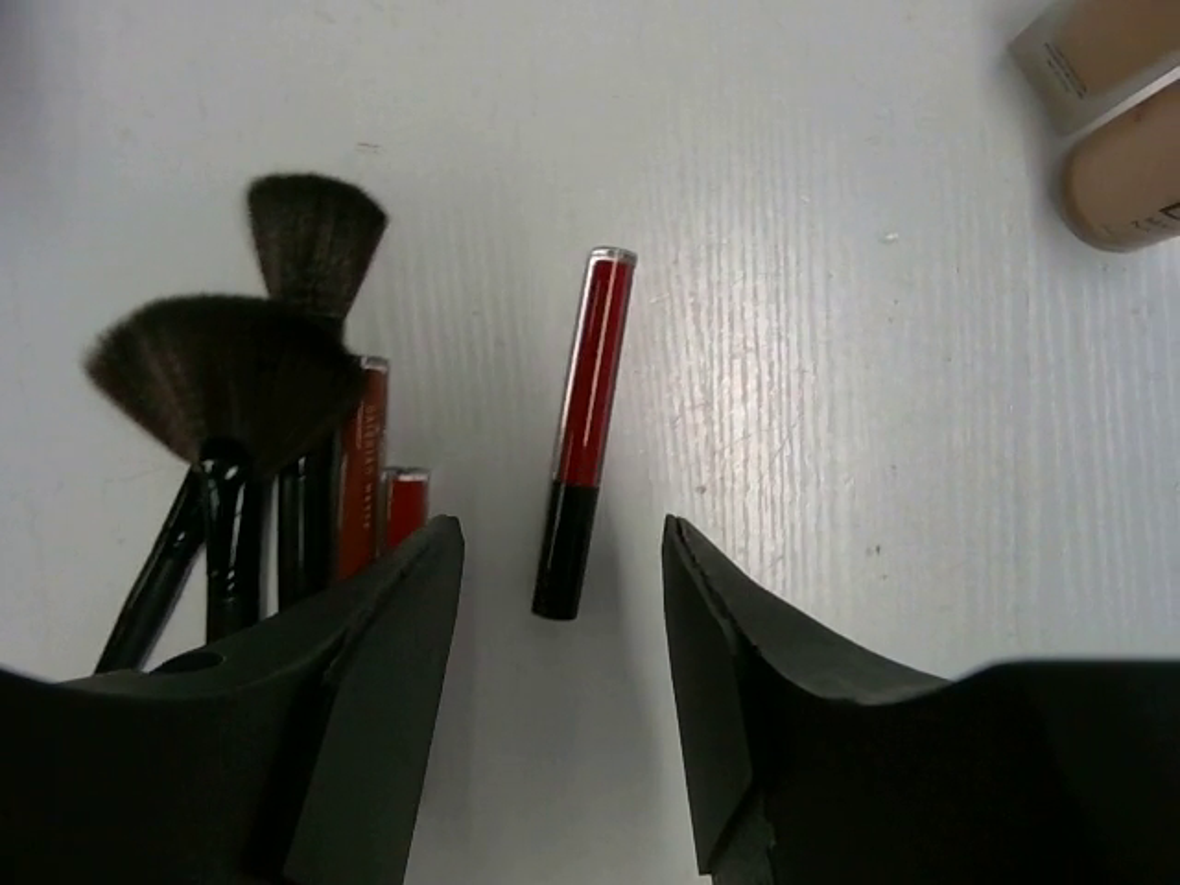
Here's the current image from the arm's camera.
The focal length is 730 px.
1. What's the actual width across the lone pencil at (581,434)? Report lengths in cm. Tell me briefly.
The lone pencil at (581,434) is approximately 1.3 cm in width.
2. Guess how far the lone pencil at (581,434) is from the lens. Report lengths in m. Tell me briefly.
The distance from the camera to the lone pencil at (581,434) is 0.199 m.
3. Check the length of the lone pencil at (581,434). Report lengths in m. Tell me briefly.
Taking its longest dimension, the lone pencil at (581,434) measures about 0.105 m.
